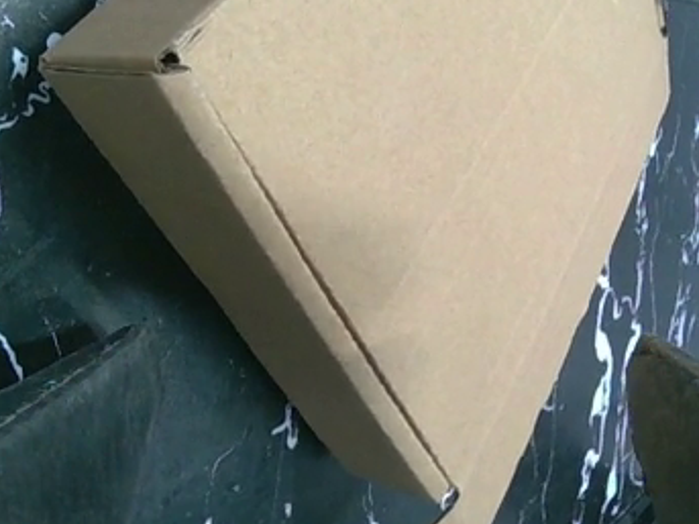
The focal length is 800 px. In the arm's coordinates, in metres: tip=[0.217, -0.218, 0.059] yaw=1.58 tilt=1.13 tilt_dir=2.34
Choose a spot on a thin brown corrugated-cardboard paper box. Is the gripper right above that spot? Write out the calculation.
Thin brown corrugated-cardboard paper box: at (375, 90)
Where the gripper would land: (370, 347)
Error right in the image ≈ 0.003 m
Error up in the image ≈ 0.047 m
Image right, in the arm's axes = (cos(yaw), sin(yaw)) = (cos(1.58), sin(1.58)) = (-0.009, 1.000)
Image up, in the arm's axes = (-sin(yaw), cos(yaw)) = (-1.000, -0.009)
Move = error right × image right + error up × image up = 0.003 × (-0.009, 1.000) + 0.047 × (-1.000, -0.009) = (-0.047, 0.003) m
New position = tip + move = (0.217, -0.218) + (-0.047, 0.003) = (0.170, -0.215) m
Length of the move = √((-0.047)² + 0.003²) = 0.047 m
Lined up (within 0.02 m)? 0.047 ≥ 0.02, so no
